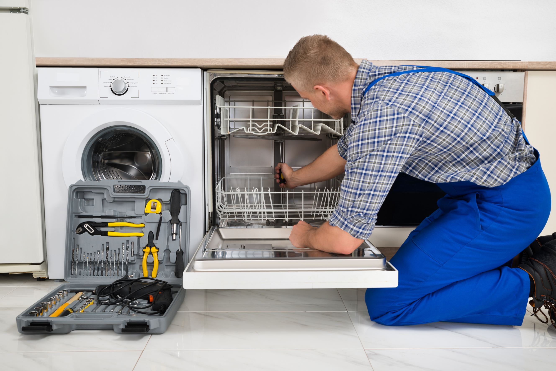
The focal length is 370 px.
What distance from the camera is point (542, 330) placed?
1251mm

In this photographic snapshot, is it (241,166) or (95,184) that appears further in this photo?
(241,166)

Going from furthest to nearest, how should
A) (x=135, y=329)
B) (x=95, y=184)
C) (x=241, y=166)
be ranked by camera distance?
1. (x=241, y=166)
2. (x=95, y=184)
3. (x=135, y=329)

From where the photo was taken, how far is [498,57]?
92.4 inches

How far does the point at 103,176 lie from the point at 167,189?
411 mm

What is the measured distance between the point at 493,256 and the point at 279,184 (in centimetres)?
89

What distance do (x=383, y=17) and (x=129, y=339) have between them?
2.21m

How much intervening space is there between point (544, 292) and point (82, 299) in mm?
1605

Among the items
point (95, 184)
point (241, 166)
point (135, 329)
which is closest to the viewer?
point (135, 329)

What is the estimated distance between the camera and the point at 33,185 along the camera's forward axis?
1599mm

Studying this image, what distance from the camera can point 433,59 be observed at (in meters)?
2.36

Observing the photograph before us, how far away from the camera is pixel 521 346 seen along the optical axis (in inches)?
44.6

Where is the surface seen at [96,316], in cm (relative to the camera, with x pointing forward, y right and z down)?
(121, -59, 43)

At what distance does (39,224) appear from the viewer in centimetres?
161

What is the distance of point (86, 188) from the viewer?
153cm

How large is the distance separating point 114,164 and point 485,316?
1670mm

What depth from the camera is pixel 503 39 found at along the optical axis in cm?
233

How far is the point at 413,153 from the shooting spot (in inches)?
46.6

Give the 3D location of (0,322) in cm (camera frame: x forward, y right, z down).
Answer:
(127, -95, 47)

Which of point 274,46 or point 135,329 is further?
point 274,46

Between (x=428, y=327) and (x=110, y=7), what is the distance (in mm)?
2386

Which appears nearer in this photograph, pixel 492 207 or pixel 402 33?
pixel 492 207

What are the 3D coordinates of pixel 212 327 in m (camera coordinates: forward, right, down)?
(1.25, -0.22, 0.48)
